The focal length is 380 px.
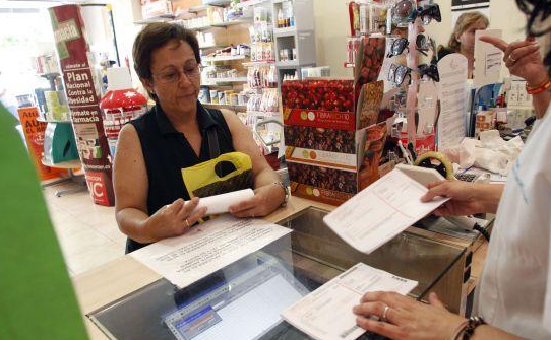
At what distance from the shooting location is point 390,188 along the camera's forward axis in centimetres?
123

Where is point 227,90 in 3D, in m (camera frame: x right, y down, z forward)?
(-0.82, -1.35, 6.56)

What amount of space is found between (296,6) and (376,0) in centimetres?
244

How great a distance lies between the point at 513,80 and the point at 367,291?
2848 millimetres

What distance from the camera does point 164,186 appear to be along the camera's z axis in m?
1.68

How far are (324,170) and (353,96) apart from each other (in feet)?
0.99

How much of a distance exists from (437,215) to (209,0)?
5629 millimetres

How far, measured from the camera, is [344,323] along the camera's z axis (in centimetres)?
79

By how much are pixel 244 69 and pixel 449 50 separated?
4187 millimetres

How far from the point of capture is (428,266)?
106 cm

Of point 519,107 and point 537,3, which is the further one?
point 519,107

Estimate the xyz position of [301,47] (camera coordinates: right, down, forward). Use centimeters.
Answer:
(33, -153, 476)

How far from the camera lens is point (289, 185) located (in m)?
1.69

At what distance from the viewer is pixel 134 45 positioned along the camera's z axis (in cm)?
172

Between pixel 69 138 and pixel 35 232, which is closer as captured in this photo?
pixel 35 232

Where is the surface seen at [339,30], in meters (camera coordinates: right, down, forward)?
(0.83, -1.81, 4.93)

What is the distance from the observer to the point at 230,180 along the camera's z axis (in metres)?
1.53

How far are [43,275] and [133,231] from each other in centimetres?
115

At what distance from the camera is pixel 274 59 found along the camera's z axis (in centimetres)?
498

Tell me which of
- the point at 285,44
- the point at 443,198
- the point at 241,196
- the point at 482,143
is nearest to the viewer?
the point at 443,198

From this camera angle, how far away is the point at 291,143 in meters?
1.54

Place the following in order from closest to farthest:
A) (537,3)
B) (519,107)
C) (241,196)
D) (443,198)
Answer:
(537,3) < (443,198) < (241,196) < (519,107)

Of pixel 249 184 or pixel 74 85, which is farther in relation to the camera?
pixel 74 85
